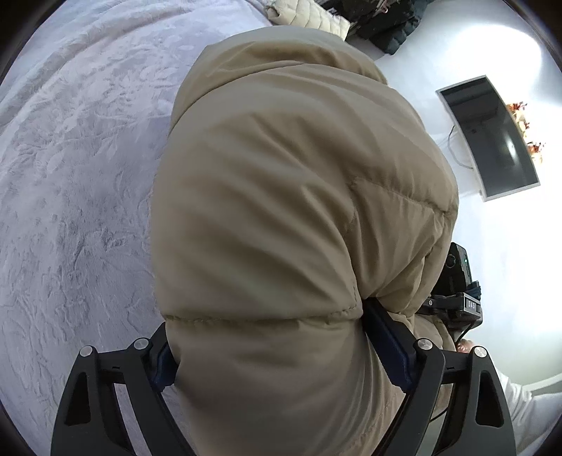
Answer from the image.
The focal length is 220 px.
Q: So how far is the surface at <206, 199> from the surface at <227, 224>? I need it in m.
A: 0.010
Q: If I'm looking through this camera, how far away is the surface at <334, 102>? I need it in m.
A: 0.064
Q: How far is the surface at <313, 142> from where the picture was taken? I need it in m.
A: 0.062
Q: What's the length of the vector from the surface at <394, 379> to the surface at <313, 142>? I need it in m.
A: 0.095
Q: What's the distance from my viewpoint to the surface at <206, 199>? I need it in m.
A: 0.060
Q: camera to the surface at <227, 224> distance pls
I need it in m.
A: 0.060
